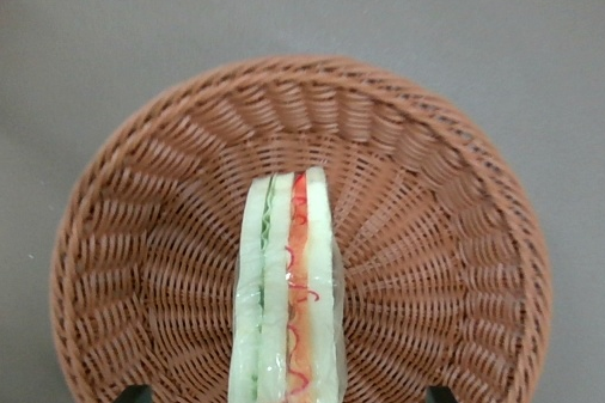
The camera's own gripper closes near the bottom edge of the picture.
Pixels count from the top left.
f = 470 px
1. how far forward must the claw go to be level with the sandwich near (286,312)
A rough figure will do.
6 cm.
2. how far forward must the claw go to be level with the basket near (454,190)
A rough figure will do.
13 cm.
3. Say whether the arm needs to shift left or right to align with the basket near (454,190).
Right.
